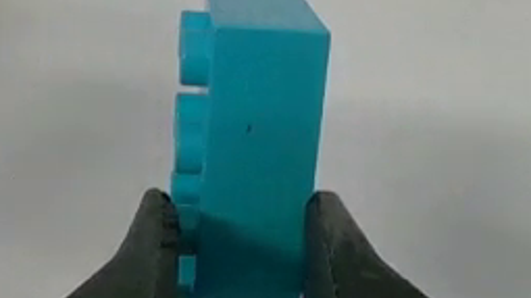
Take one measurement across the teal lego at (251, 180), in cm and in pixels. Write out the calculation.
True size: about 2.5 cm
Edge pixels: (173, 175), (312, 184)
Apparent size = sqrt((312 - 173)^2 + (184 - 175)^2) = 139 px
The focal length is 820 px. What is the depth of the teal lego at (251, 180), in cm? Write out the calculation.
Distance from the camera = focal length * true size / apparent size = 820 * 2.5 / 139 = 14.7 cm
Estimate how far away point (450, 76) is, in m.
0.334
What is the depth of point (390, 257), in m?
0.332
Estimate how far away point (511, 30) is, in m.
0.323
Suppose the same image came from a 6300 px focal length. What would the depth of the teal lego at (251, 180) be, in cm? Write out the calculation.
Distance from the camera = focal length * true size / apparent size = 6300 * 2.5 / 139 = 113.3 cm
